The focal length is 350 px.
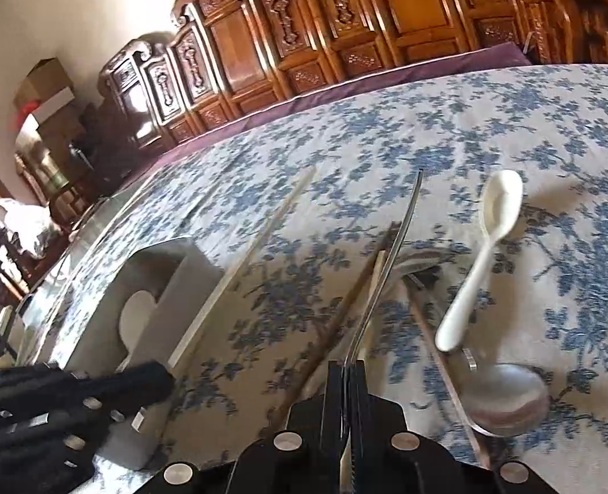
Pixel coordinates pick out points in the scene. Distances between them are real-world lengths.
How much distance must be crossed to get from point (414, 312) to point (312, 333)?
0.072m

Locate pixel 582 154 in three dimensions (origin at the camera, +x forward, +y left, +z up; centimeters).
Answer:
(24.0, -25.2, 9.5)

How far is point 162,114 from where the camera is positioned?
1577 millimetres

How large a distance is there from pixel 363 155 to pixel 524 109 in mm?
207

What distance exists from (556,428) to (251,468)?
0.483 feet

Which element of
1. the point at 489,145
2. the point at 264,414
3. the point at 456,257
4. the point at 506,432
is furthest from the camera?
the point at 489,145

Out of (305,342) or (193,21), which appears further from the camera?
(193,21)

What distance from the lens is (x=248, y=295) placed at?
0.300 m

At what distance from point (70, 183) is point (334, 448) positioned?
6.782ft

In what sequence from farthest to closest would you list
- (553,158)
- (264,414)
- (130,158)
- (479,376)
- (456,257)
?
1. (130,158)
2. (553,158)
3. (456,257)
4. (264,414)
5. (479,376)

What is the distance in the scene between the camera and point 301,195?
1.268 feet

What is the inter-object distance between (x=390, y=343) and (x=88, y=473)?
177 millimetres

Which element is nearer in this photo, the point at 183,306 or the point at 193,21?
the point at 183,306

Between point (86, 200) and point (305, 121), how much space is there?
5.289 feet

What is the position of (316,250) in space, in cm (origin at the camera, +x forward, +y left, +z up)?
(30.2, -1.1, -0.3)

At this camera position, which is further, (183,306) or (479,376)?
(183,306)

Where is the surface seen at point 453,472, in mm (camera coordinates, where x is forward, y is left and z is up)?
(59, -31, -48)

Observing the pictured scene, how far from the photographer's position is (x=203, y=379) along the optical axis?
0.251 meters

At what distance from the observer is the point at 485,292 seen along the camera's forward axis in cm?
19.6

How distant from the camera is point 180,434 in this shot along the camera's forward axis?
0.220 meters

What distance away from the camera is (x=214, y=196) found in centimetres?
51.3

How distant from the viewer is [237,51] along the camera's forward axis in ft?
4.137

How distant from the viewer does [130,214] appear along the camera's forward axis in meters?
0.697
